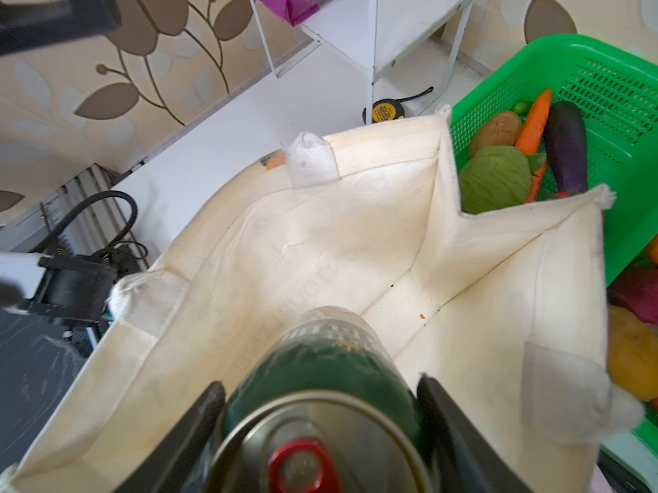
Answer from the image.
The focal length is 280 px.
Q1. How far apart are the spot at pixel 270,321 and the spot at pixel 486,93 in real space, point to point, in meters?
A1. Best guess: 0.429 m.

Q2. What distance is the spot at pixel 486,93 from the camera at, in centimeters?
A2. 41.0 cm or so.

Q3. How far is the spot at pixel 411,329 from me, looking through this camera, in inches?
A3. Looks like 15.9 in.

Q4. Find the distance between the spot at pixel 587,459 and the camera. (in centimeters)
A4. It's about 12.2 cm away.

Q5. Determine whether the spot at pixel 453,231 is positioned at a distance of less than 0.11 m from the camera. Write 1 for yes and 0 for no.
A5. 0

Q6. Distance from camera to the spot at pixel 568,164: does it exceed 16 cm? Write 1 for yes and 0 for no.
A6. 1

